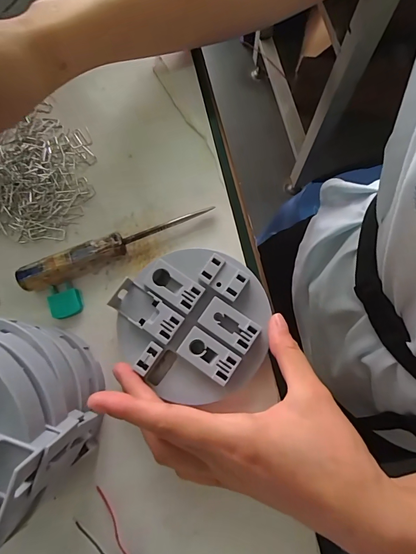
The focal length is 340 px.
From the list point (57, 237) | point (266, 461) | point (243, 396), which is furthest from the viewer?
point (57, 237)

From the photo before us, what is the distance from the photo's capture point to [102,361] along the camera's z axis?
23.8 centimetres

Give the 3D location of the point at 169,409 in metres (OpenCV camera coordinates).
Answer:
(-0.020, 0.069, 0.177)

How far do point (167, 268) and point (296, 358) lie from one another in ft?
0.333

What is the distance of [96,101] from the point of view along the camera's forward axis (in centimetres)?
28.1

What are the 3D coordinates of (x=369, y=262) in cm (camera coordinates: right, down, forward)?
(14.0, -1.3, 29.5)

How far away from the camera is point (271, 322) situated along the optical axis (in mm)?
224

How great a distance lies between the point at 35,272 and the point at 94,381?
3.35 inches

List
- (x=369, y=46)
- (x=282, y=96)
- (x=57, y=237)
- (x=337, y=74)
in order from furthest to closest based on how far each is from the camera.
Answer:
(x=282, y=96) > (x=337, y=74) > (x=369, y=46) > (x=57, y=237)

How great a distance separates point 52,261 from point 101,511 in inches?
6.62

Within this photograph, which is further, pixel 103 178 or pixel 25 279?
pixel 103 178

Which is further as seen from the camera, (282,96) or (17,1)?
(282,96)

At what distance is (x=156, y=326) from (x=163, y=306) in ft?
0.046

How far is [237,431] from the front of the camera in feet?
0.570

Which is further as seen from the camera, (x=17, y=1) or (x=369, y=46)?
(x=369, y=46)

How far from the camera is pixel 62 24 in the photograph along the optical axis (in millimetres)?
205

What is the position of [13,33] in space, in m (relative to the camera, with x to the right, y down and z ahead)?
(-0.113, -0.141, 0.197)

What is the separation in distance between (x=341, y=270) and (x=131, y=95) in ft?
0.810

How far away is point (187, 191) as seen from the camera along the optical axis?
0.876 feet

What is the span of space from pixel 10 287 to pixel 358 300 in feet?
0.956

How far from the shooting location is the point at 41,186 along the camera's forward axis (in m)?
0.264

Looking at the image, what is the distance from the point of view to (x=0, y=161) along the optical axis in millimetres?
266

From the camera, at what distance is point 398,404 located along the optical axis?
30.3 centimetres
